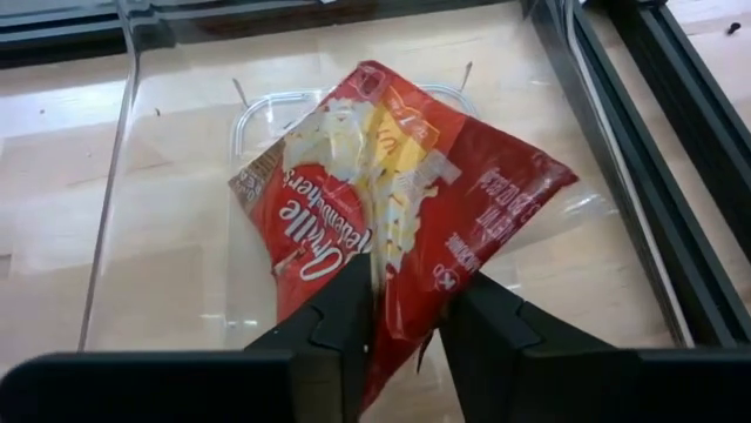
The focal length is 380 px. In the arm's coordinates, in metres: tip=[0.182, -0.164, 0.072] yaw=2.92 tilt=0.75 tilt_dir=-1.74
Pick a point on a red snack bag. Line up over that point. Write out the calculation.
Red snack bag: pixel (399, 201)
Going straight down, the gripper lands at: (410, 275)
Offset right in the picture: about -0.003 m
Offset up in the picture: about 0.014 m
Picture right, in the arm's axes = (cos(yaw), sin(yaw)) = (cos(2.92), sin(2.92)) = (-0.976, 0.220)
Picture up, in the arm's axes = (-sin(yaw), cos(yaw)) = (-0.220, -0.976)
Move = offset right * picture right + offset up * picture up = -0.003 * (-0.976, 0.220) + 0.014 * (-0.220, -0.976) = (0.000, -0.014) m
Goal = tip + move = (0.182, -0.164) + (0.000, -0.014) = (0.182, -0.178) m
Length of the move = sqrt(0.000^2 + (-0.014)^2) = 0.014 m
Already lined up (within 0.02 m)? 0.014 < 0.02, so yes
